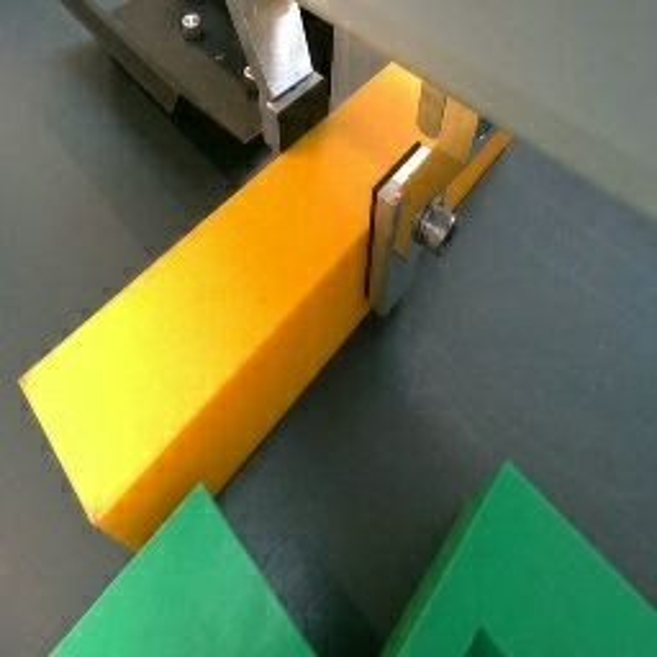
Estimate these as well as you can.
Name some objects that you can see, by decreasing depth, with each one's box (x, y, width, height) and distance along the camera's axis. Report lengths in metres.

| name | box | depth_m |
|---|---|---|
| green block | [385, 465, 272, 192] | 0.087 |
| green block | [54, 488, 259, 169] | 0.085 |

